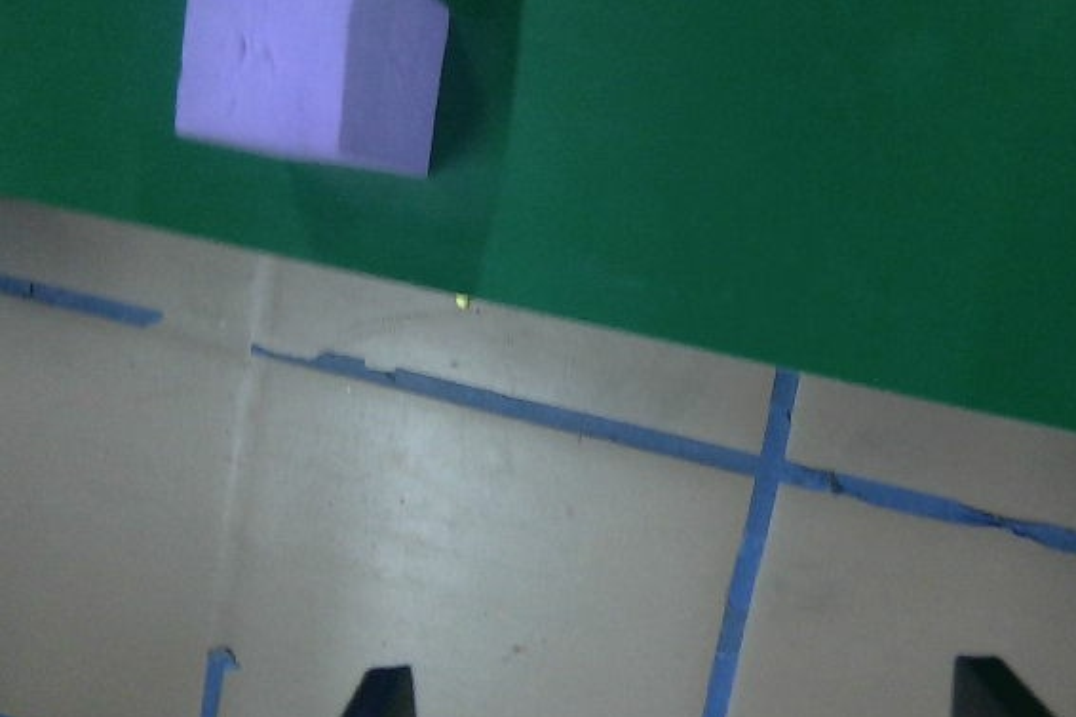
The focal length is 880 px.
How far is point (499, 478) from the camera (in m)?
0.400
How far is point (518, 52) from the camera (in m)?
0.307
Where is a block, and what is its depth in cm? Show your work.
Pixel: (310, 40)
Endpoints: (184, 31), (439, 66)
Apparent size = sqrt((439 - 184)^2 + (66 - 31)^2) = 257 px
Real size: about 7.9 cm
Depth = focal length * real size / apparent size = 880 * 7.9 / 257 = 27.1 cm
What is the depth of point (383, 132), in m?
0.278
